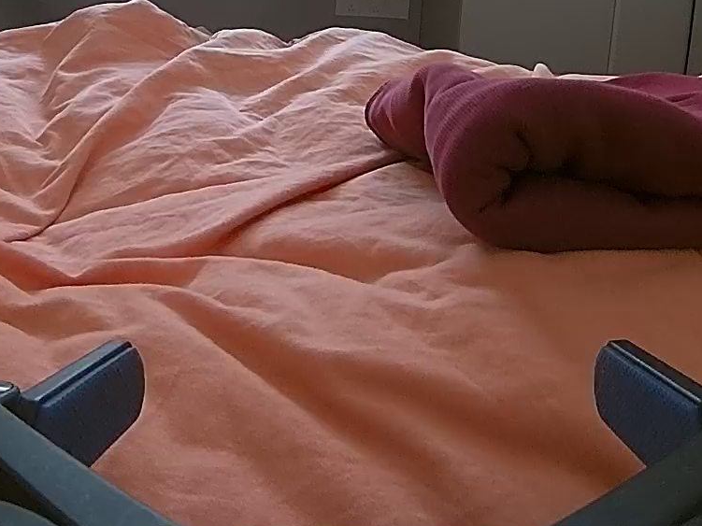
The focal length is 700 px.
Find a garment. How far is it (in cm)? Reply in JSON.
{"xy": [614, 156], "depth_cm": 26.2}
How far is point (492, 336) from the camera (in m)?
0.216
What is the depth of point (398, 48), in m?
0.782
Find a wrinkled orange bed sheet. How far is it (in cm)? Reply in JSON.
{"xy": [81, 189], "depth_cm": 43.3}
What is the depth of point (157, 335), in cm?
21.5
